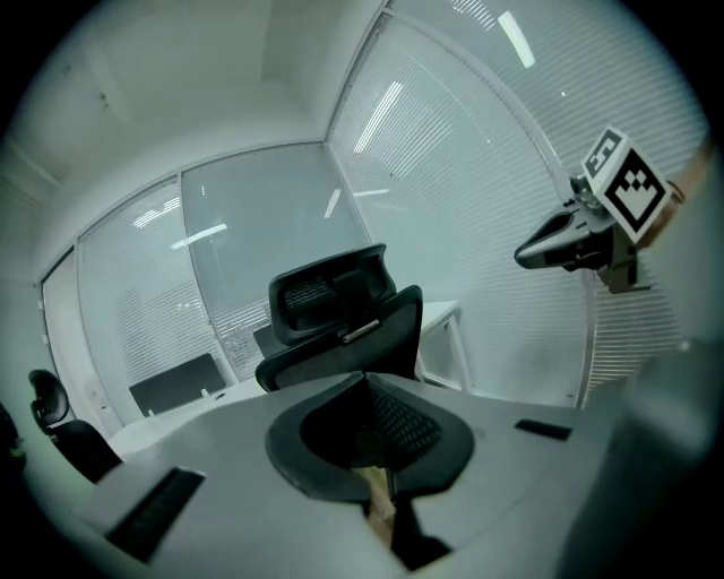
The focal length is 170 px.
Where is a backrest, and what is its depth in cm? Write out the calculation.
Pixel: (328, 294)
Opposite edges: (270, 313), (389, 276)
Size in the image = √((389 − 270)² + (313 − 276)²) = 125 px
True size ≈ 31.7 cm
Distance = focal length × true size / size in the image = 170 × 31.7 / 125 = 43.1 cm
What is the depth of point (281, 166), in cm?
114.4
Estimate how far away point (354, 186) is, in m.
1.247
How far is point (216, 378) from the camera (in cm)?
82.2
